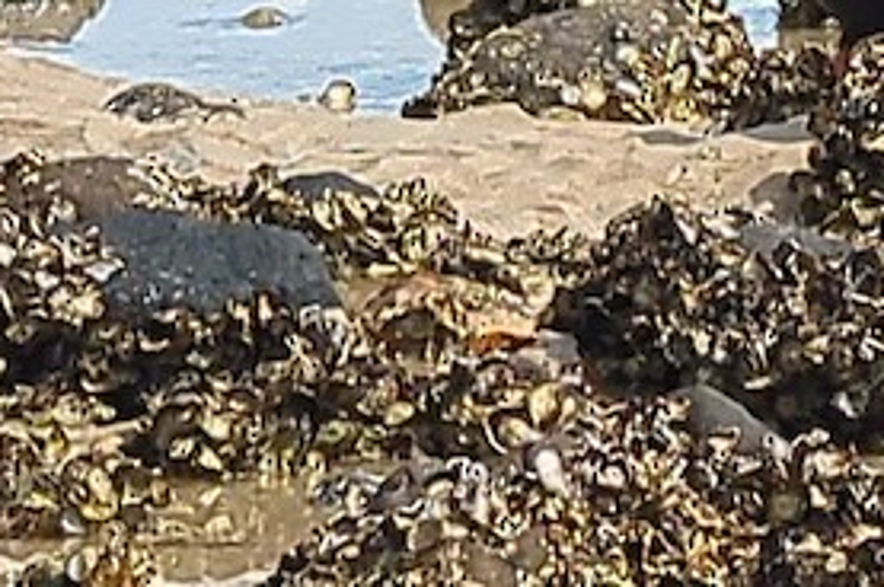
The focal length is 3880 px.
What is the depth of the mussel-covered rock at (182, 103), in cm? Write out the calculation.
Edge pixels: (103, 109), (244, 109)
Actual span ≈ 35.9 cm
Apparent span = 244 − 103 = 141 px
Distance = focal length × actual span ÷ apparent span = 3880 × 35.9 ÷ 141 = 987.9 cm
